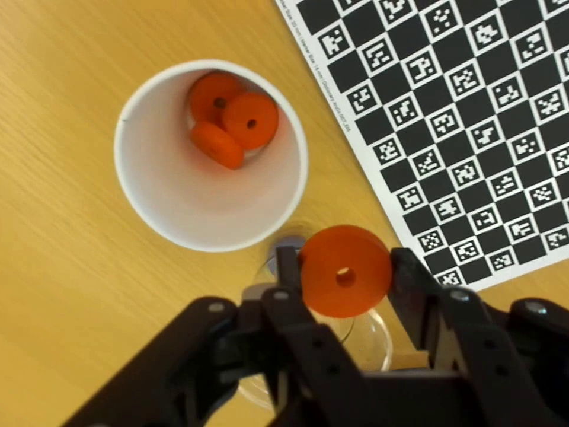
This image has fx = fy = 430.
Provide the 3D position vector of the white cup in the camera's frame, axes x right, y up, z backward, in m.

[-0.028, 0.004, -0.242]

